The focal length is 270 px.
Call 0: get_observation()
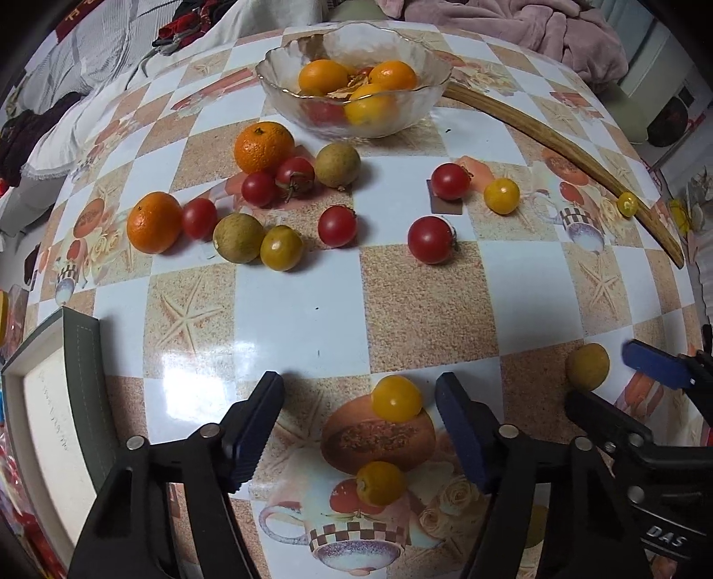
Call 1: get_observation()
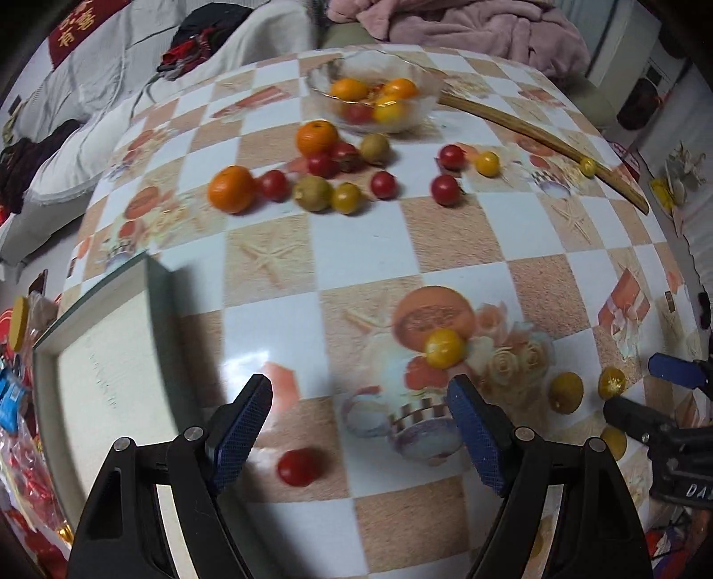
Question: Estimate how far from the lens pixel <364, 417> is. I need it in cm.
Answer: 14.5 cm.

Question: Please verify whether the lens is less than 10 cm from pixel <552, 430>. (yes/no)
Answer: No.

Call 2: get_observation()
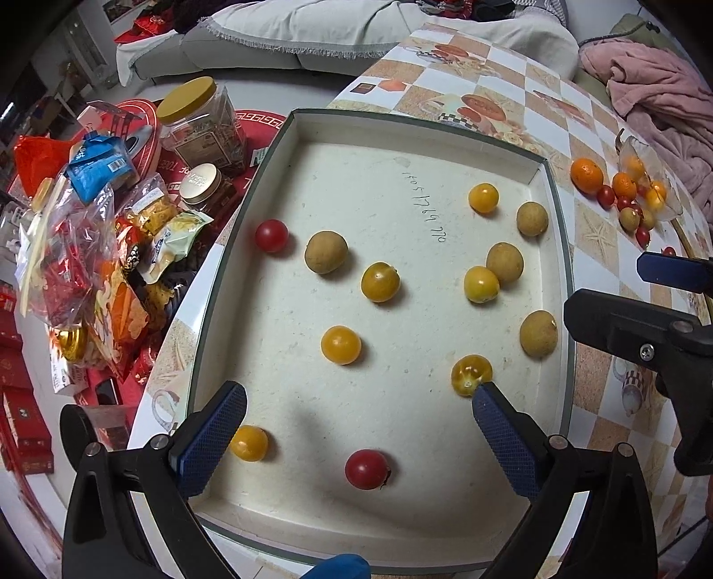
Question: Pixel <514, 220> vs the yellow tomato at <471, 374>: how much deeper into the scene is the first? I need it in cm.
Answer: 4.6 cm.

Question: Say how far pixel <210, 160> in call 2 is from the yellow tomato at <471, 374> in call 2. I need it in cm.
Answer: 48.1 cm.

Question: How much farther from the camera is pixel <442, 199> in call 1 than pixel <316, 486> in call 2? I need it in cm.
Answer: 4.5 cm.

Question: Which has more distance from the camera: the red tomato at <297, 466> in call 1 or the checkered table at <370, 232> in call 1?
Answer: The checkered table.

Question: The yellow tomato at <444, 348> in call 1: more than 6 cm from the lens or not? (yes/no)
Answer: Yes.

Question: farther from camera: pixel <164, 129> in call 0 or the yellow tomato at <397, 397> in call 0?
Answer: Pixel <164, 129> in call 0.

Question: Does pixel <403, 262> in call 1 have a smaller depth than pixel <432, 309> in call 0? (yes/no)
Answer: No.

